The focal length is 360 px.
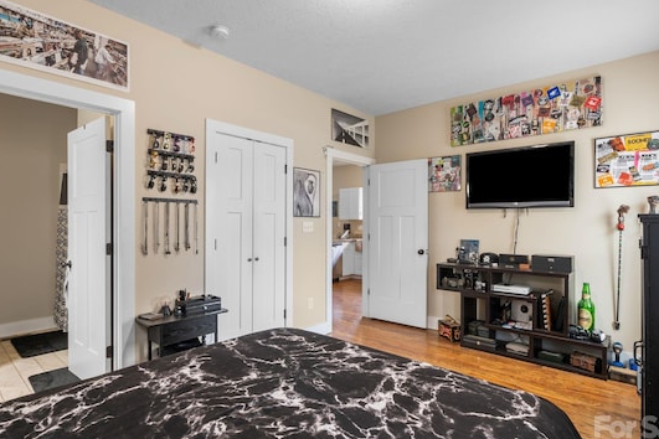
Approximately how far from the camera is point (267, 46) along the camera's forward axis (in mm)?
3078

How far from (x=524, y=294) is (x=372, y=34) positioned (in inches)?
106

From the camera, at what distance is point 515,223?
12.8 ft

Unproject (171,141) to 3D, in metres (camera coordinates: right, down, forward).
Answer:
(-1.25, -0.61, 2.86)

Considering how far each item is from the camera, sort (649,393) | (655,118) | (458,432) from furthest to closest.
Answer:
(655,118)
(649,393)
(458,432)

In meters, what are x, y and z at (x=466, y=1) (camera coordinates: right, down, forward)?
(0.90, -1.44, 2.43)

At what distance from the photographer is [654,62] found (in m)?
3.17

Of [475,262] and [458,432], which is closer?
[458,432]

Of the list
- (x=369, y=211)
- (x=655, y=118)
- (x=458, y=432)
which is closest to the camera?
(x=458, y=432)

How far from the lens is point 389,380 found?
136 cm

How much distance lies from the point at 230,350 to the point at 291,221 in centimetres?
226

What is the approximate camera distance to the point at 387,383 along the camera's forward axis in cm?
133

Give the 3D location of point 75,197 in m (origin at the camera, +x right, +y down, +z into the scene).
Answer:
(-2.15, -0.18, 3.05)

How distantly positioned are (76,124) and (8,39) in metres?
2.61

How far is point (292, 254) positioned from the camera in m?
3.89

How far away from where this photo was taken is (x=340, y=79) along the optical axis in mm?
3799

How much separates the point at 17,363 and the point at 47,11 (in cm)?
294

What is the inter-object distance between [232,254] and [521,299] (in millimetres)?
2752

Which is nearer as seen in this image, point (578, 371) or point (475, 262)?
point (578, 371)

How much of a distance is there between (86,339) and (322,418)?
2.59m

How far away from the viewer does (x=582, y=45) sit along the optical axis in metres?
3.05

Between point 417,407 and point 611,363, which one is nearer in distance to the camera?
point 417,407

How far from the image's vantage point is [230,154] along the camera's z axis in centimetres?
331
